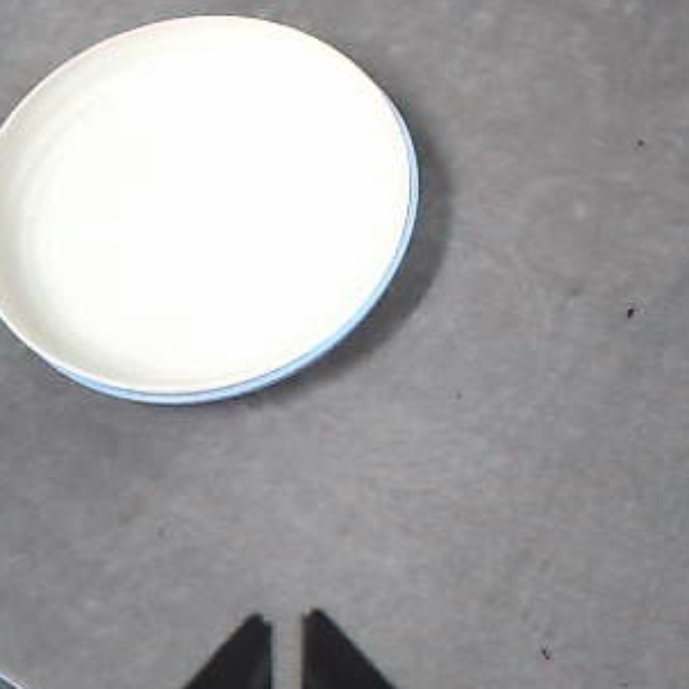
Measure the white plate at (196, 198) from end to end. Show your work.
True size ≈ 19.7 cm
Endpoints: (44, 356), (343, 57)
Size in pixels = √((343 − 44)² + (356 − 57)²) = 423 px
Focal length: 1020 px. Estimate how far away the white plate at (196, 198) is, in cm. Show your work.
Distance from the camera = focal length × true size / size in pixels = 1020 × 19.7 / 423 = 47.5 cm
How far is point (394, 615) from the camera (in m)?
0.396
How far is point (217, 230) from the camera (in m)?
0.478
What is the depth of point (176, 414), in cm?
45.4
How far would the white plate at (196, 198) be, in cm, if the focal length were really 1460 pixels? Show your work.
Distance from the camera = focal length × true size / size in pixels = 1460 × 19.7 / 423 = 68.0 cm
